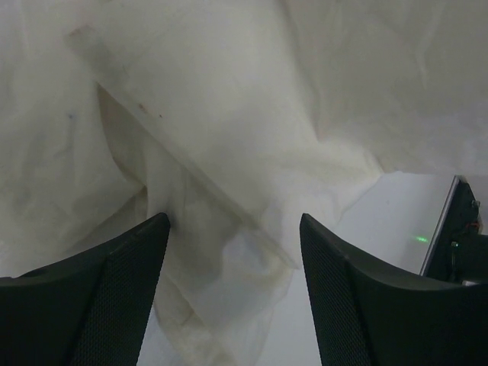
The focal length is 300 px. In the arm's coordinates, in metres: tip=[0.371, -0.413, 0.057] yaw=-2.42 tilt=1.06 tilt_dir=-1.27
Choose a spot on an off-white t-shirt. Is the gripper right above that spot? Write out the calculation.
Off-white t-shirt: at (229, 114)
Where the gripper would land: (205, 216)
Gap right in the picture ≈ 0.013 m
Gap up in the picture ≈ 0.059 m
Picture right, in the arm's axes = (cos(yaw), sin(yaw)) = (cos(-2.42), sin(-2.42)) = (-0.751, -0.661)
Picture up, in the arm's axes = (-sin(yaw), cos(yaw)) = (0.661, -0.751)
Move = gap right × picture right + gap up × picture up = 0.013 × (-0.751, -0.661) + 0.059 × (0.661, -0.751) = (0.029, -0.053) m
Goal = tip + move = (0.371, -0.413) + (0.029, -0.053) = (0.400, -0.466) m
Distance to move = √(0.029² + (-0.053)²) = 0.060 m
Lined up (within 0.02 m)? 0.060 ≥ 0.02, so no
